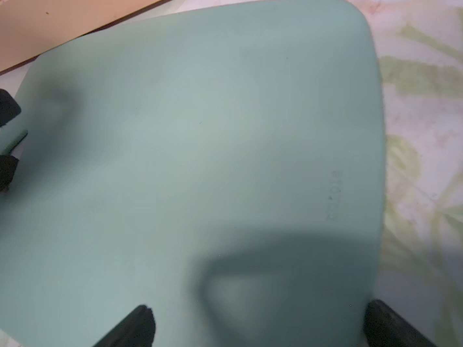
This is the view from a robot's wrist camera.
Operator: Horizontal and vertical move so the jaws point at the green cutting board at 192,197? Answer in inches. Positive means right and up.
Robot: [-1.4, 0.9]
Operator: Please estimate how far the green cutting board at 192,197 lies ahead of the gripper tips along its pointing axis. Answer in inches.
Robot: 1.9
